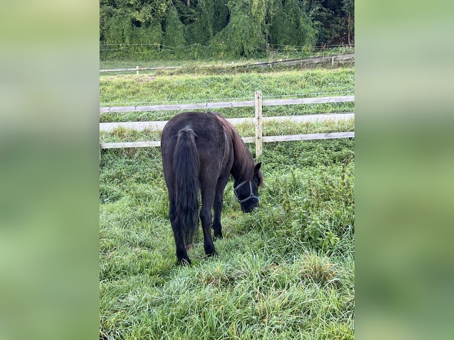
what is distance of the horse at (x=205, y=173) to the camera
It's roughly 3201 millimetres from the lens.
